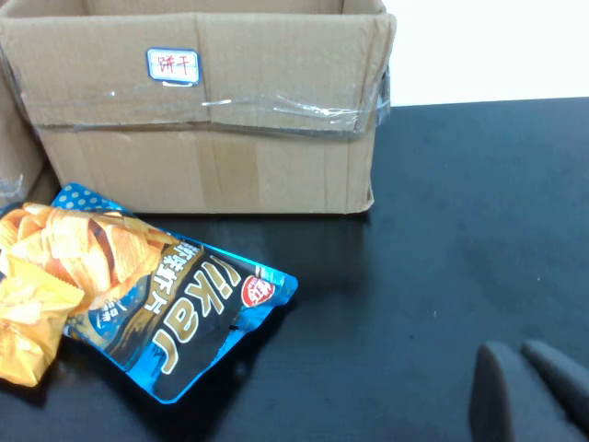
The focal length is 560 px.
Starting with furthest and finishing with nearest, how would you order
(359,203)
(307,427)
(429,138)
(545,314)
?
1. (429,138)
2. (359,203)
3. (545,314)
4. (307,427)

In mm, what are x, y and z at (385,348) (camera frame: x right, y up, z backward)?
(68, -84, -409)

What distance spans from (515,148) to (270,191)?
0.894 ft

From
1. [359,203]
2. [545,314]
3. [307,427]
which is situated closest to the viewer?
[307,427]

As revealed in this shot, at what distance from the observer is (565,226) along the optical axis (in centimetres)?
50.1

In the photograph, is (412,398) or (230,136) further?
(230,136)

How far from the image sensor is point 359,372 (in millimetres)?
395

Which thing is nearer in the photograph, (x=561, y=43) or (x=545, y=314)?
(x=545, y=314)

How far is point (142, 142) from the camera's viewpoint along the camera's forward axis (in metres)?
0.471

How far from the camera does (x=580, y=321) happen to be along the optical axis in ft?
1.392

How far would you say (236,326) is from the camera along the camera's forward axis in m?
0.397

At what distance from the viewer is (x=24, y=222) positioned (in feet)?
1.432

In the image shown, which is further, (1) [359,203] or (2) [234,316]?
(1) [359,203]

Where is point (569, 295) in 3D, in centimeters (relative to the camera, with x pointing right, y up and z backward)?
(21.7, -4.8, -44.3)

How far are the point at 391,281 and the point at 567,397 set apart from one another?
1.195 feet

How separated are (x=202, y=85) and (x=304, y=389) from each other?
23.6 centimetres

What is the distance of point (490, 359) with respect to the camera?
0.107m

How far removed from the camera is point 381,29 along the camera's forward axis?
388 mm

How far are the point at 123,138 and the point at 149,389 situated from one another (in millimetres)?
223

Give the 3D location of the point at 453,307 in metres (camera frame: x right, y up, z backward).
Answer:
(0.125, -0.057, -0.435)

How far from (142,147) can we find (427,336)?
0.278 m

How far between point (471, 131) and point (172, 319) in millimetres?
403

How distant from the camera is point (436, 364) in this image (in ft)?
1.309
